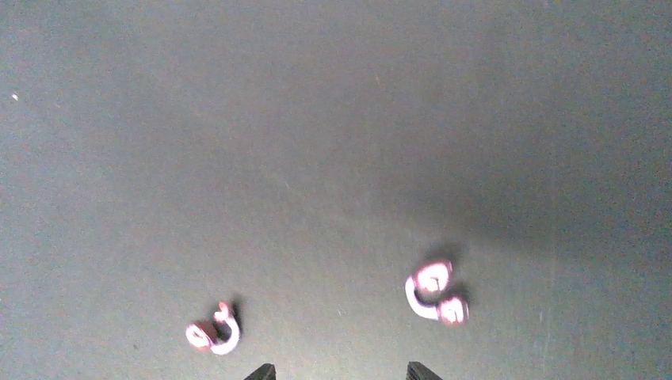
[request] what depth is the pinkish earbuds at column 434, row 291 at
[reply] I'd say 0.167 metres.
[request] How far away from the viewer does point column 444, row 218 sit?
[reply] Point column 444, row 218 sits about 0.171 metres away.
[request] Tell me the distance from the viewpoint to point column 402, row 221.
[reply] It's 0.178 metres away.
